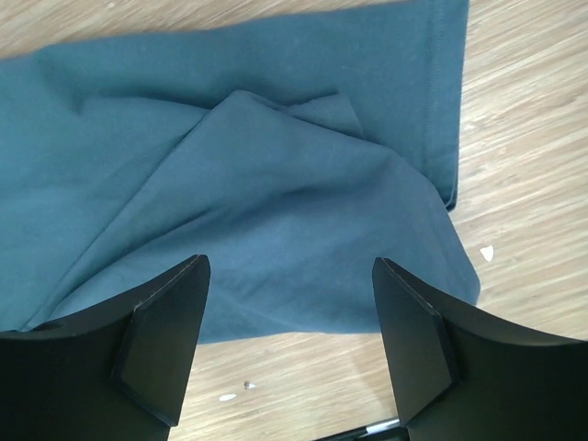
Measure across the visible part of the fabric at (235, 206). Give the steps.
Real span: about 22.3 cm
Endpoints: (225, 28), (244, 336)
Span in the image = sqrt((244 - 225)^2 + (336 - 28)^2) = 309 px
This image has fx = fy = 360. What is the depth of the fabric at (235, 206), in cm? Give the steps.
Distance = focal length * real span / span in the image = 360 * 22.3 / 309 = 26.0 cm
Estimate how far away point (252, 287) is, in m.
0.263
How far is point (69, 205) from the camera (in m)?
0.272
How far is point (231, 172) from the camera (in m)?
0.257
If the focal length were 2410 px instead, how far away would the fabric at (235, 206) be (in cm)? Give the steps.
Distance = focal length * real span / span in the image = 2410 * 22.3 / 309 = 173.9 cm
